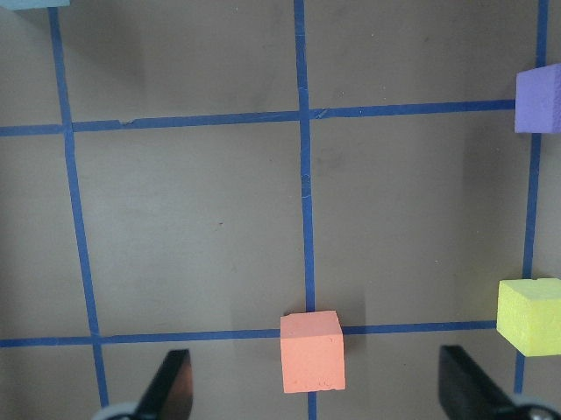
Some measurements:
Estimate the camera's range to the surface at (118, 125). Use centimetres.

42.1 cm.

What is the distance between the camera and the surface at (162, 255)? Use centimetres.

44.5 cm.

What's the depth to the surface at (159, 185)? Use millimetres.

432 mm.

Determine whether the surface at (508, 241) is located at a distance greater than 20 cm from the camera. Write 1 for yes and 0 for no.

1

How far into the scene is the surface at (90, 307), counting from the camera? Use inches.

18.0 in.

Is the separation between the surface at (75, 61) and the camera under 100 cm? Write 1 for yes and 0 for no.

1

